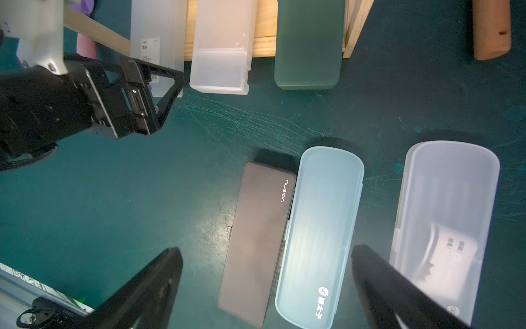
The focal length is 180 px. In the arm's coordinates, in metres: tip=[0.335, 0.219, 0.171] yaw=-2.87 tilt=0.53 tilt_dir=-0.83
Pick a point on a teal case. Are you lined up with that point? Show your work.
Teal case: pixel (327, 193)
Where the gripper would land: (292, 201)
Error right in the image ≈ 0.041 m
Error up in the image ≈ 0.010 m
Image right, in the arm's axes = (cos(yaw), sin(yaw)) = (cos(-2.87), sin(-2.87)) = (-0.963, -0.268)
Image up, in the arm's axes = (-sin(yaw), cos(yaw)) = (0.268, -0.963)
Move = error right · image right + error up · image up = 0.041 · (-0.963, -0.268) + 0.010 · (0.268, -0.963) = (-0.037, -0.021) m
New position = tip + move = (0.335, 0.219) + (-0.037, -0.021) = (0.298, 0.198) m
Distance to move = √((-0.037)² + (-0.021)²) = 0.043 m
Lined up (within 0.02 m)? 0.043 ≥ 0.02, so no
